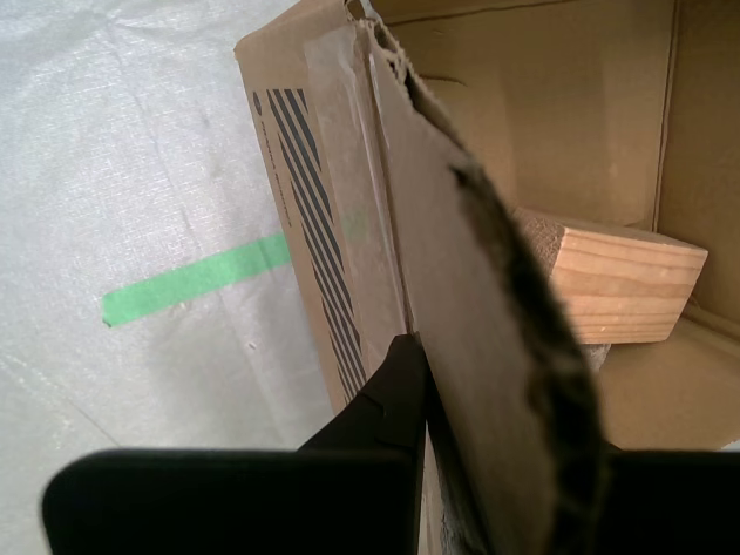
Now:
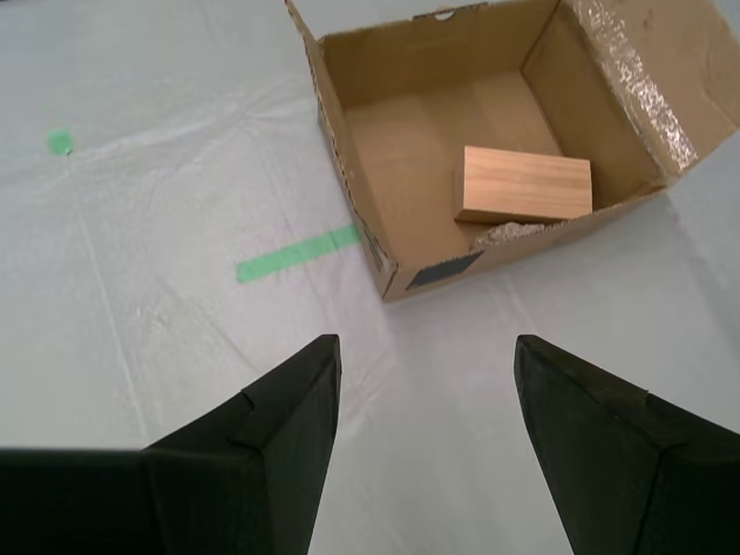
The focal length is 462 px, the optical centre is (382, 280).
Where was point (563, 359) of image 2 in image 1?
on the gripper
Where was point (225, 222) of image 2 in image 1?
[78, 220]
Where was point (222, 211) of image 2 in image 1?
[71, 201]
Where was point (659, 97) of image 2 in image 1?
out of view
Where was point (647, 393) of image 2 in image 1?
on the gripper
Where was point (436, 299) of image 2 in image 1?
hidden
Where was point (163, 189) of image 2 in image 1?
out of view
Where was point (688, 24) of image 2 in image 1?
out of view
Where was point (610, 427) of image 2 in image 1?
on the gripper
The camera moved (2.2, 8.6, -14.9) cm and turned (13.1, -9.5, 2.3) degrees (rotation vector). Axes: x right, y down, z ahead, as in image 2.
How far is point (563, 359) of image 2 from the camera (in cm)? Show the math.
In image 1: it moves with the camera, so can't triangulate
Depth by eye: about 9.0 cm
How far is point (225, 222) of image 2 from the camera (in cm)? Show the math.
In image 1: (78, 220)
Lens distortion: small
Without the rotation = (78, 220) rotated by (-13.1, 9.5, -2.3) degrees = (178, 337)
Parallax in y = 337 - 222 = 115 px
Pixels from centre = 337 - 280 = 57 px
Depth = (focal length * move down - pixels from centre * move ahead) / parallax = (462 * 8.6 - 57 * (-14.9)) / 115 = (3973.2 - (-849.3)) / 115 = 4822.5 / 115 = 41.9 cm
